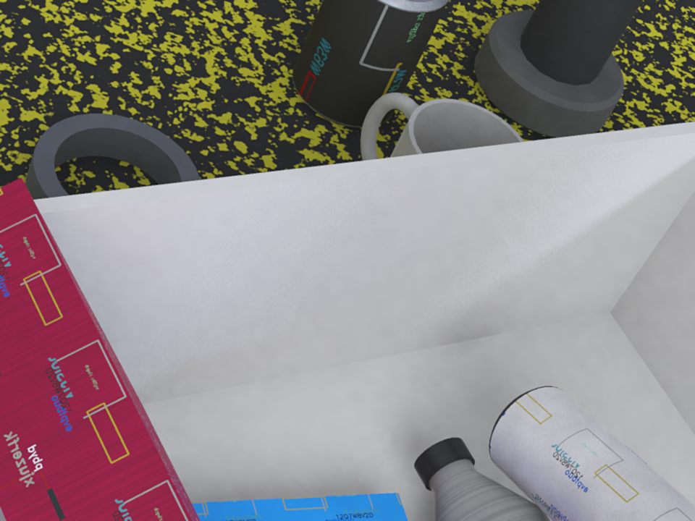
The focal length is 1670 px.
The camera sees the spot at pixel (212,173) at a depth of 1.034 metres.
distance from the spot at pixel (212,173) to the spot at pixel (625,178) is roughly 0.258 metres
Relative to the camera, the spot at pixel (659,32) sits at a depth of 1.322 metres.
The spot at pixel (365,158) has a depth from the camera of 1.049 metres.
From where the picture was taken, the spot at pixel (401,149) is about 0.977 metres away.
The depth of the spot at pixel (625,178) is 0.942 metres.
